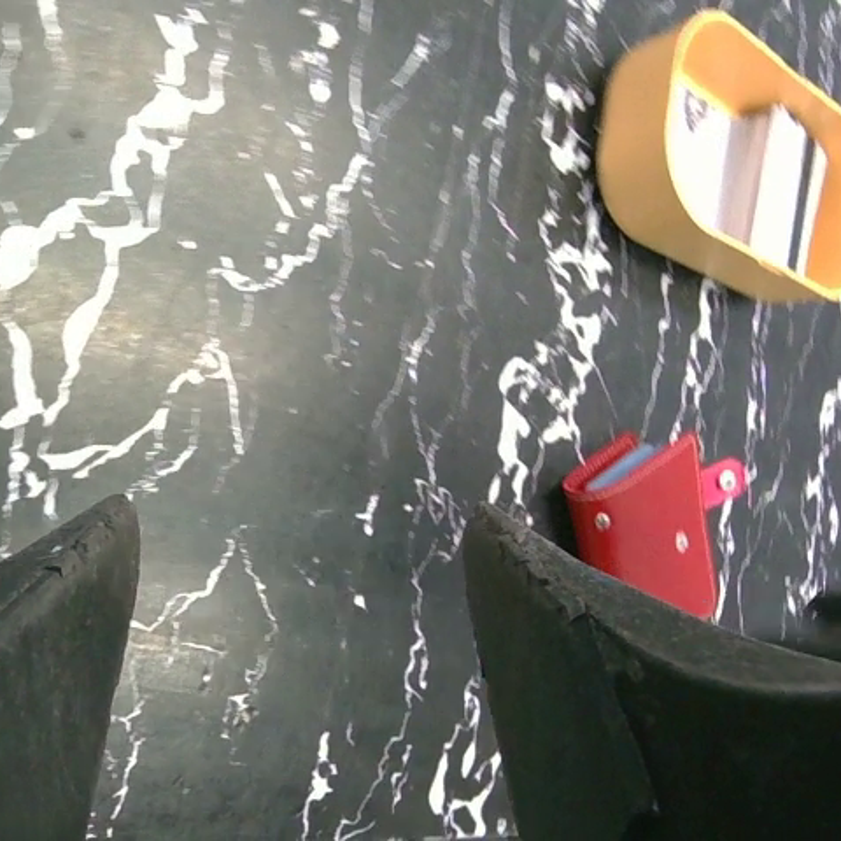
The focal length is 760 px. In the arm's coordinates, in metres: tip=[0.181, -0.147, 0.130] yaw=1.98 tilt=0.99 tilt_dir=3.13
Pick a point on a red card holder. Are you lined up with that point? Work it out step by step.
Red card holder: at (636, 517)
Where the gripper would land if it went straight down: (112, 479)
Error right in the picture ≈ 0.234 m
Error up in the picture ≈ -0.025 m
Picture right, in the arm's axes = (cos(yaw), sin(yaw)) = (cos(1.98), sin(1.98)) = (-0.398, 0.917)
Picture up, in the arm's axes = (-sin(yaw), cos(yaw)) = (-0.917, -0.398)
Move = error right · picture right + error up · picture up = 0.234 · (-0.398, 0.917) + (-0.025) · (-0.917, -0.398) = (-0.070, 0.225) m
Goal = tip + move = (0.181, -0.147) + (-0.070, 0.225) = (0.111, 0.078) m
Distance to move = √((-0.070)² + 0.225²) = 0.236 m
Lined up (within 0.02 m)? 0.236 ≥ 0.02, so no
